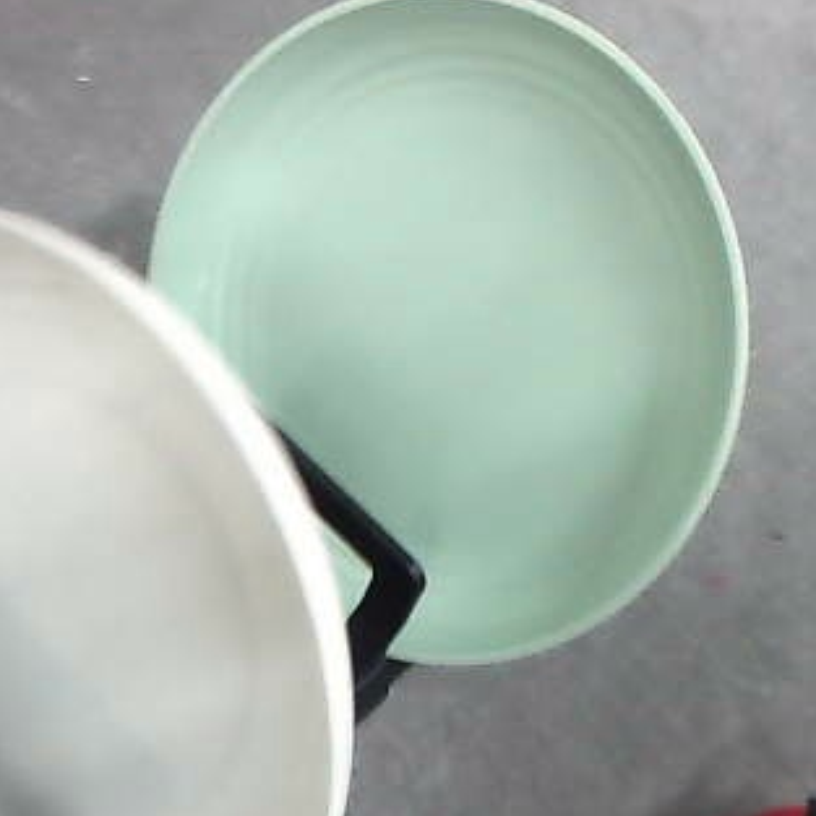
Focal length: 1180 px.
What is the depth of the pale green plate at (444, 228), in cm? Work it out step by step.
Real size ≈ 20.0 cm
Edges: (302, 22), (659, 571)
Size in the image = √((659 − 302)² + (571 − 22)²) = 655 px
Depth = focal length × real size / size in the image = 1180 × 20.0 / 655 = 36.0 cm
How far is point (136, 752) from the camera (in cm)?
31.4
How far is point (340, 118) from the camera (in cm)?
38.4
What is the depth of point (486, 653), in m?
0.379
